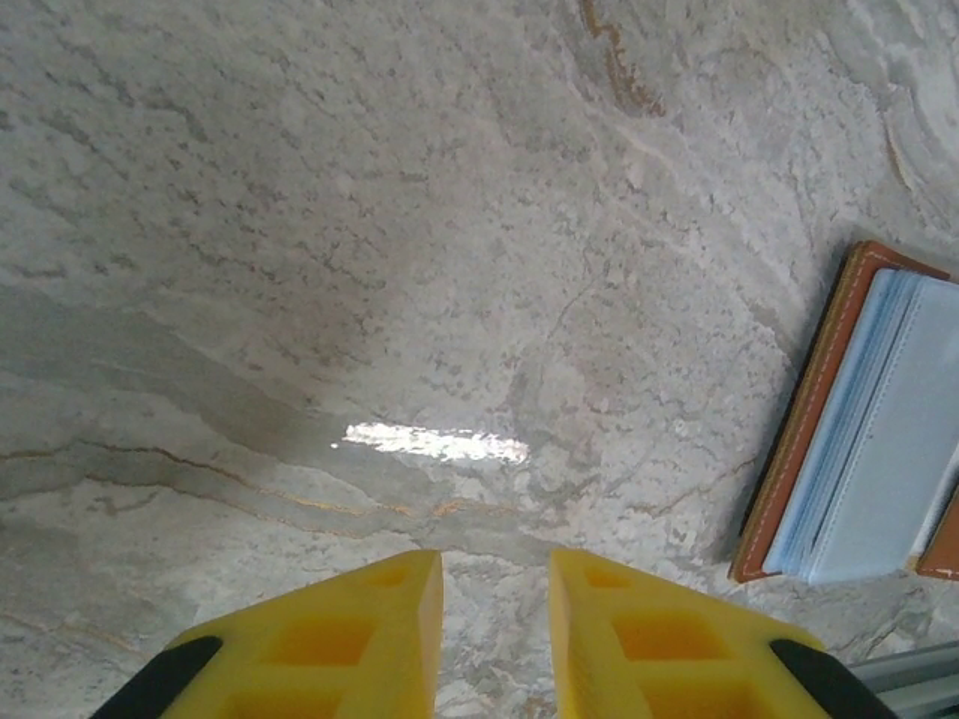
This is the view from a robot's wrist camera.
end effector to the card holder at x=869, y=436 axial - 7.2cm
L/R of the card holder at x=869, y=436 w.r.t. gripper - right
